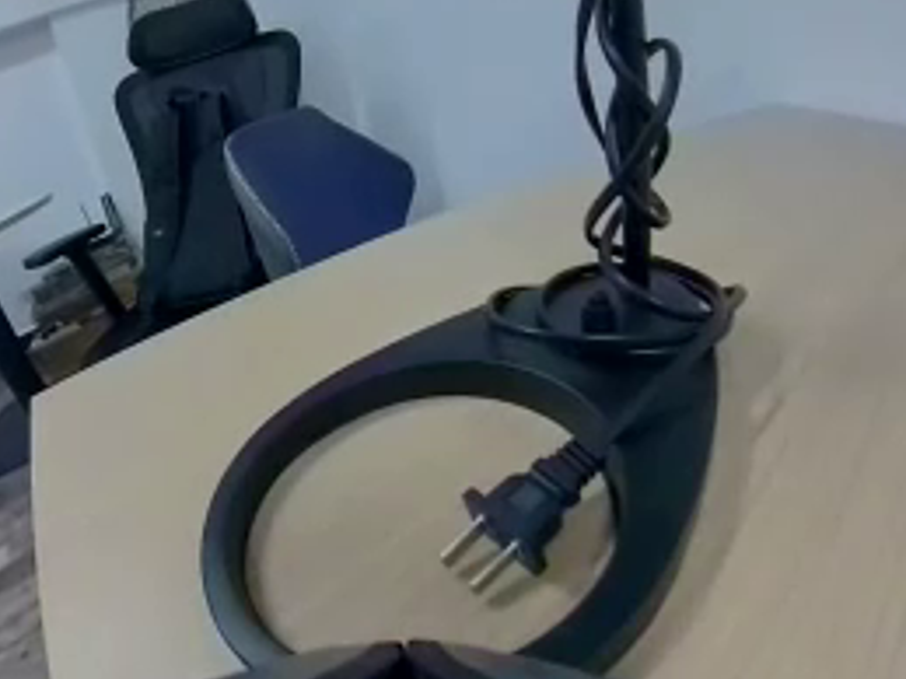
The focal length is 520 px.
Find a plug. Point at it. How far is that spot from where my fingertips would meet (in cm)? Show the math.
Where the fingertips would meet: at (384, 633), depth ≈ 10.7 cm
Plug: at (508, 516), depth ≈ 14.0 cm
Forward = object depth − fingertip depth = 14.0 − 10.7 = 3.3 cm
Right of the fingertips ≈ 3.2 cm
Down from the fingertips ≈ -1.7 cm
Total distance = √(forward² + right² + down²) = √(3.3² + 3.2² + (-1.7)²) = 4.9 cm
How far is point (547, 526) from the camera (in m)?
0.139
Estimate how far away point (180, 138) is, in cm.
108.0
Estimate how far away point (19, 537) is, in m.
1.239
